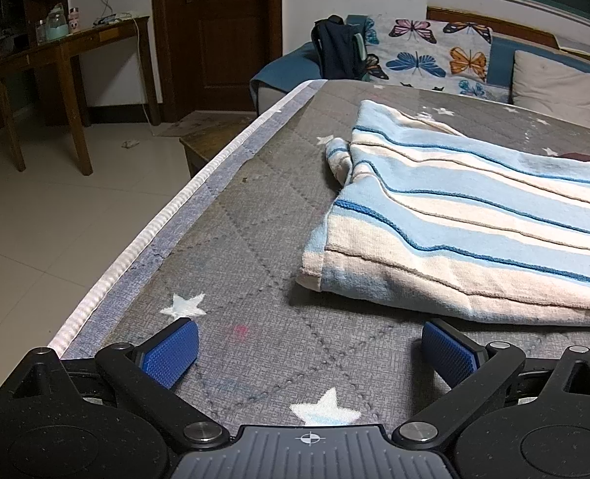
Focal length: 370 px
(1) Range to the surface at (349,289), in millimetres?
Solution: The camera is 167mm from the surface at (349,289).
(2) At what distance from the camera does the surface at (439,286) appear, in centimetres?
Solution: It's roughly 15.7cm from the lens.
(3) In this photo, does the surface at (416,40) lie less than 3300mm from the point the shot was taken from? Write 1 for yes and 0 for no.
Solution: 1
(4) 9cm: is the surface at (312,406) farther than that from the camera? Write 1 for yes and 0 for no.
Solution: 1
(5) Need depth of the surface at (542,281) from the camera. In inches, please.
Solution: Maybe 6.1in.
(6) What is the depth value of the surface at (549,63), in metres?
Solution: I'd say 1.352m.
